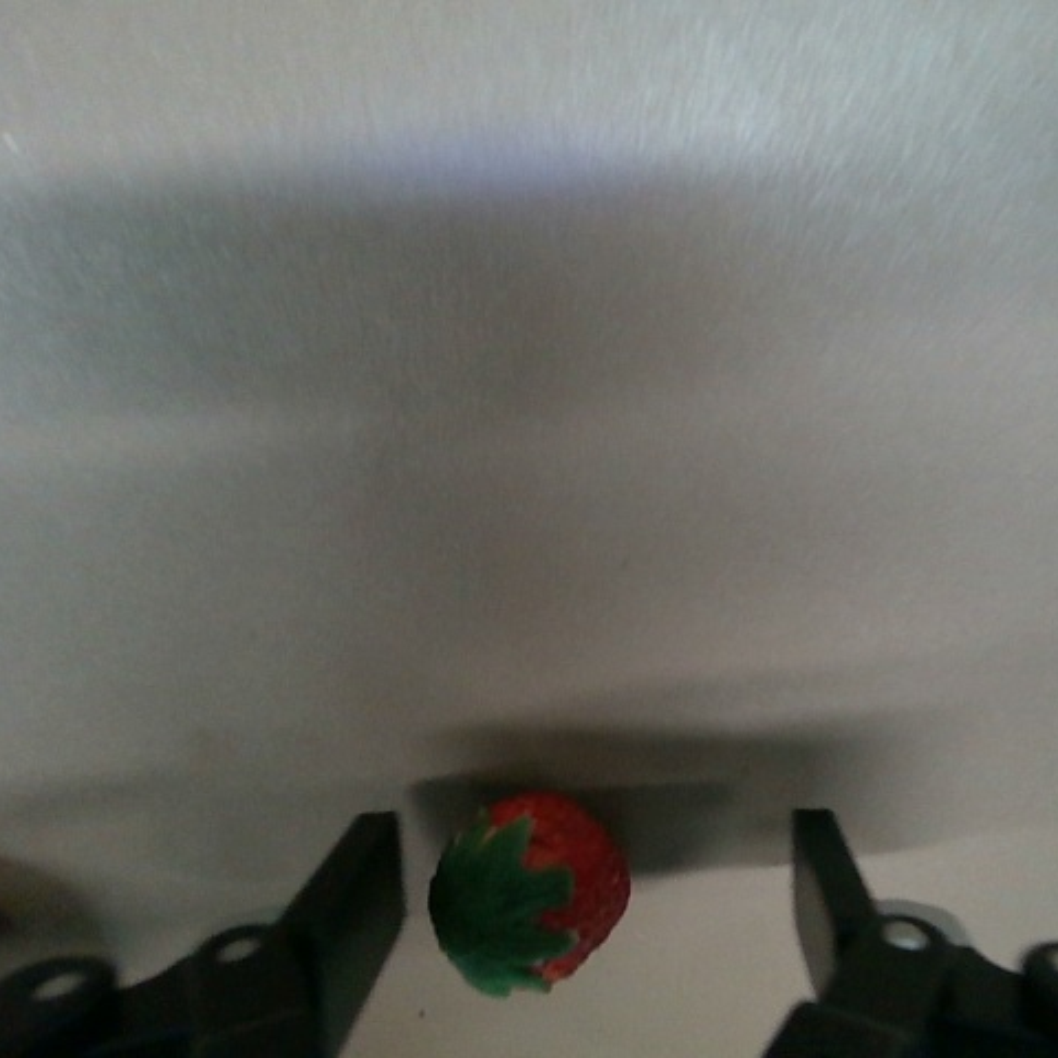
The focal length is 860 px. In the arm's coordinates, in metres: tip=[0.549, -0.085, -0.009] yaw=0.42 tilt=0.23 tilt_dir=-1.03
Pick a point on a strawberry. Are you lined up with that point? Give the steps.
Strawberry: pixel (530, 891)
Going straight down, the gripper lands at: (597, 842)
Gap right in the picture ≈ -0.010 m
Gap up in the picture ≈ 0.014 m (as if seen from straight overhead; perspective puts the point's pixel below the landing spot)
Picture right, in the arm's axes = (cos(yaw), sin(yaw)) = (cos(0.42), sin(0.42)) = (0.913, 0.408)
Picture up, in the arm's axes = (-sin(yaw), cos(yaw)) = (-0.408, 0.913)
Move = gap right * picture right + gap up * picture up = -0.010 * (0.913, 0.408) + 0.014 * (-0.408, 0.913) = (-0.015, 0.009) m
New position = tip + move = (0.549, -0.085) + (-0.015, 0.009) = (0.534, -0.076) m
Distance to move = sqrt((-0.015)^2 + 0.009^2) = 0.017 m
Lined up (within 0.02 m)? 0.017 < 0.02, so yes
